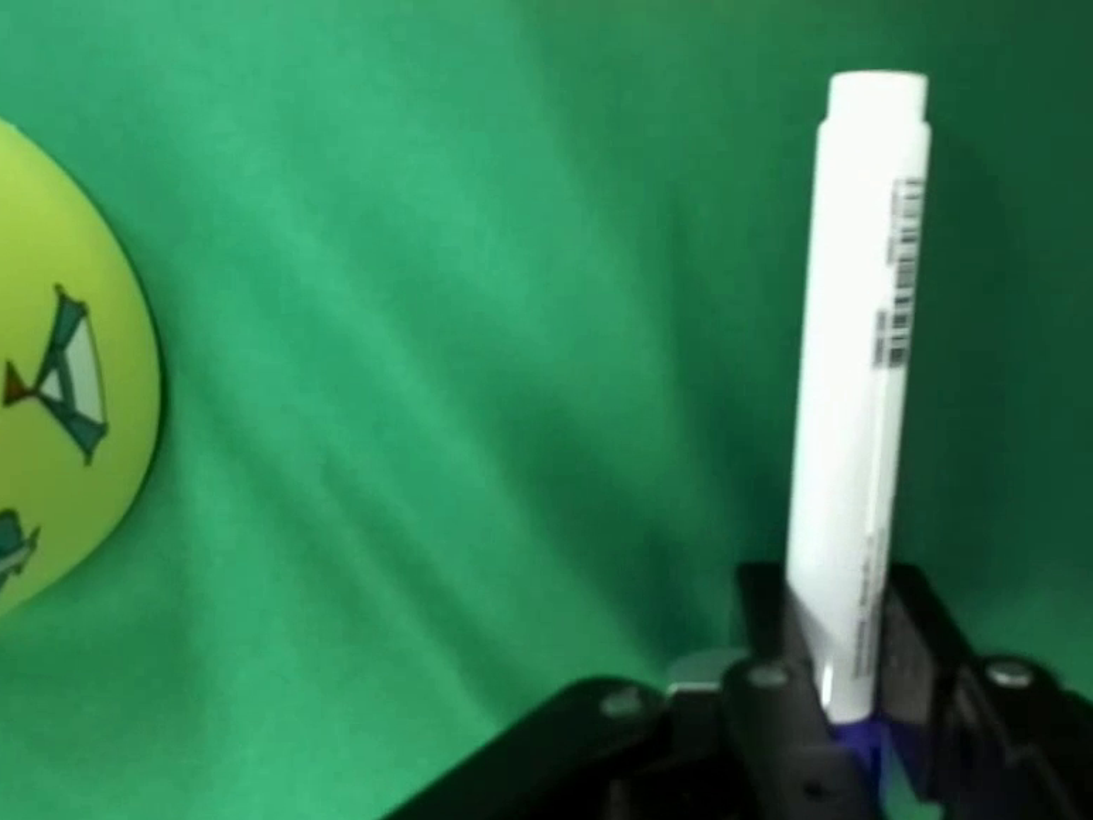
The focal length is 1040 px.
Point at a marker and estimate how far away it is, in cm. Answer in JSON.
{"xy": [873, 132], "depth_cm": 13.5}
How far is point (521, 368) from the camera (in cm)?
16.2
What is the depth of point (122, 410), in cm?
15.3
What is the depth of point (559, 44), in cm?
14.8
